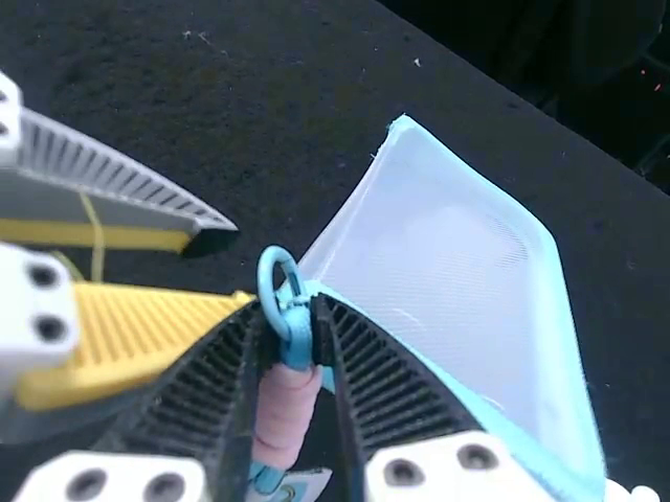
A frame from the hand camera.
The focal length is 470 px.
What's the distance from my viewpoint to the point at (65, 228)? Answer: about 14.2 cm
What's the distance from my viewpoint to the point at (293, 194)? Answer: about 30.4 cm
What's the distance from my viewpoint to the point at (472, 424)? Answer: about 8.6 cm
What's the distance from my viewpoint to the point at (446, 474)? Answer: about 7.3 cm
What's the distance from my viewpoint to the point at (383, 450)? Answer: about 8.0 cm
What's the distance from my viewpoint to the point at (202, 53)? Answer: about 37.7 cm
